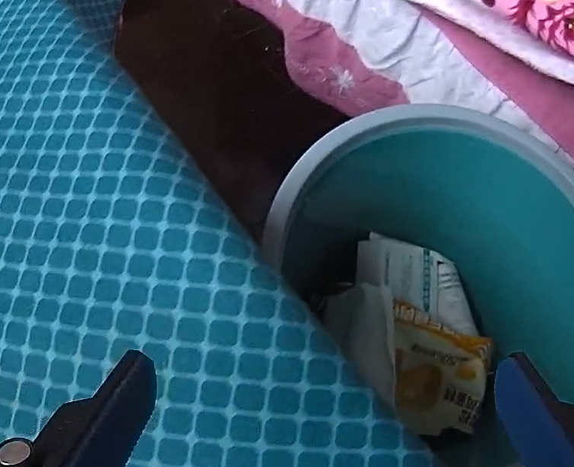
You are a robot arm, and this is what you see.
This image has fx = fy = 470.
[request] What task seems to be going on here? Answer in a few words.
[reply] Possibly putting trash in a bin
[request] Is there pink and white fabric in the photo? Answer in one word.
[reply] Yes
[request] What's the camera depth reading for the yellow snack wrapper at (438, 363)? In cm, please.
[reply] 33.2 cm.
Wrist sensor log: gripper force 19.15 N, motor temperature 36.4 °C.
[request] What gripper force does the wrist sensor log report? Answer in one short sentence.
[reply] The gripper force is 19.15 N.
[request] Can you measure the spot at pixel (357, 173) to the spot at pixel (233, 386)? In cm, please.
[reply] 18.8 cm.
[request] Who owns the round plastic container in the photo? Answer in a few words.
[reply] Can't tell from the photo
